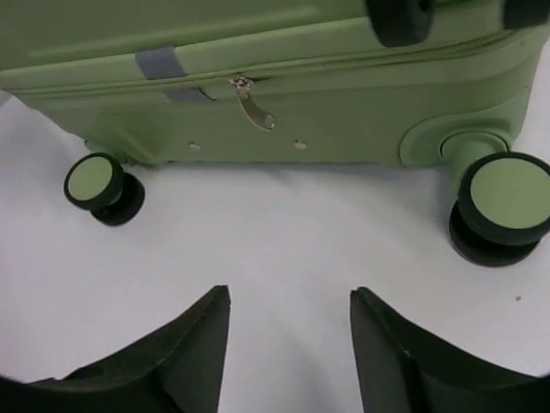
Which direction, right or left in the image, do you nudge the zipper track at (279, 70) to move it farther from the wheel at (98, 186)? right
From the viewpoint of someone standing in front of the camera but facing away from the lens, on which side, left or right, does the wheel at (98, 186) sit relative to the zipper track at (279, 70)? left
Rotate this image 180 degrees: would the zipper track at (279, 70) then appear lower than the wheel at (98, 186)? yes
